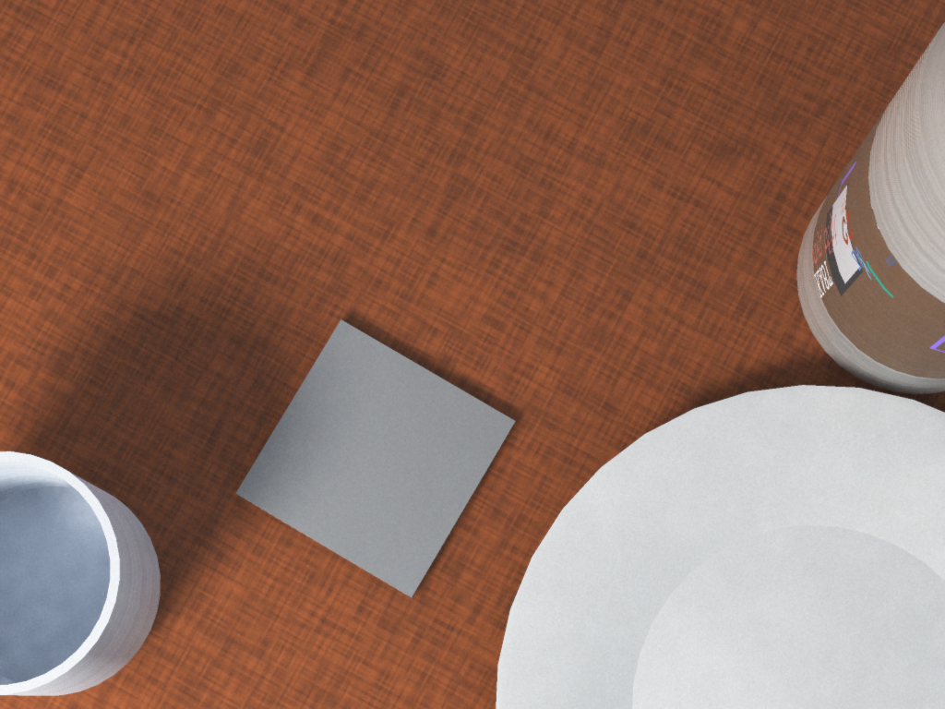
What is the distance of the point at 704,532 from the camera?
0.798 m

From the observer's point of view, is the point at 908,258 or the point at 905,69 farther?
the point at 905,69

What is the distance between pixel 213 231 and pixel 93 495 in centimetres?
14.3

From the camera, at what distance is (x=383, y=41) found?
83.4 cm

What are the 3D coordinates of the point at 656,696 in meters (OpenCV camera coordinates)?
(0.066, 0.123, 0.791)

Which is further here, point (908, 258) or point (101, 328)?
point (101, 328)

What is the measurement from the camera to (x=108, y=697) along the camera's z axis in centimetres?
79.6

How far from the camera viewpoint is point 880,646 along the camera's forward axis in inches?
31.25

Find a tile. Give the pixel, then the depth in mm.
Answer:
[376,458], 804 mm

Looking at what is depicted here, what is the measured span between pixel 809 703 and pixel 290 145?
11.08 inches

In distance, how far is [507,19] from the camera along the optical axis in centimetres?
83.5

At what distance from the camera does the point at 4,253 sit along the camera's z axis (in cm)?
82.2

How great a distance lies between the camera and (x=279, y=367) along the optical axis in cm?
81.5

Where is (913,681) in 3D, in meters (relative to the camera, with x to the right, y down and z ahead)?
(0.159, 0.118, 0.792)

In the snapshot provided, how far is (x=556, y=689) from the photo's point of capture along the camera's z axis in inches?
30.81

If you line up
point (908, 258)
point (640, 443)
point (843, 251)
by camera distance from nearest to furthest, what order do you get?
1. point (908, 258)
2. point (843, 251)
3. point (640, 443)

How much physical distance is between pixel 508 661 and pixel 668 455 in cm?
9.4

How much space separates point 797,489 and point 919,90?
24.0cm
